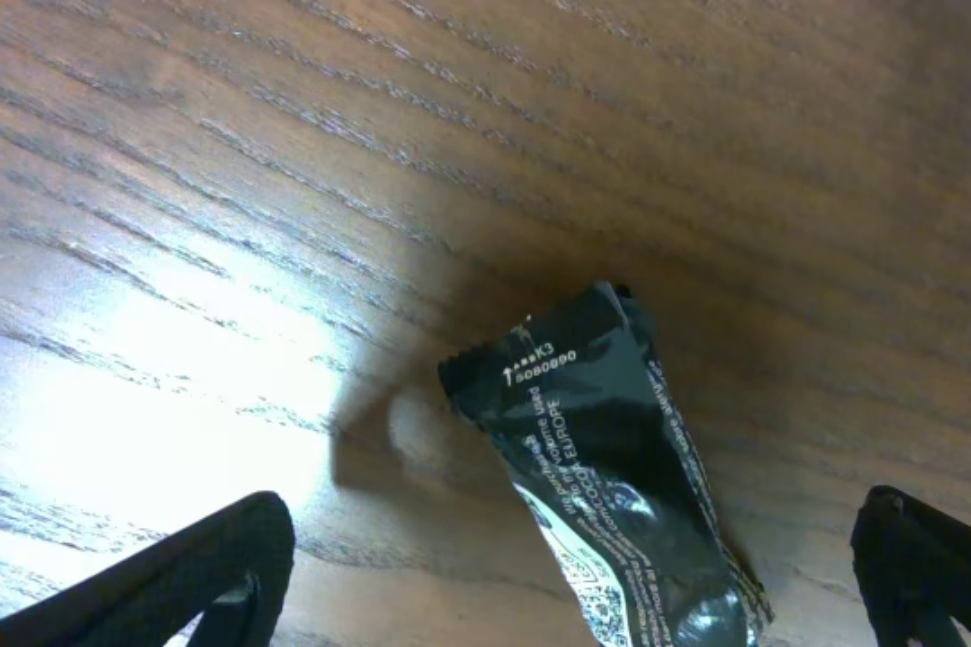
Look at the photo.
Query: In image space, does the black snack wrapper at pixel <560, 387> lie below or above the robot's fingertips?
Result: Above
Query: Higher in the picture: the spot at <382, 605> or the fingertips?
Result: The fingertips
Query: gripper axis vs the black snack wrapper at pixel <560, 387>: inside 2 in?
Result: Yes
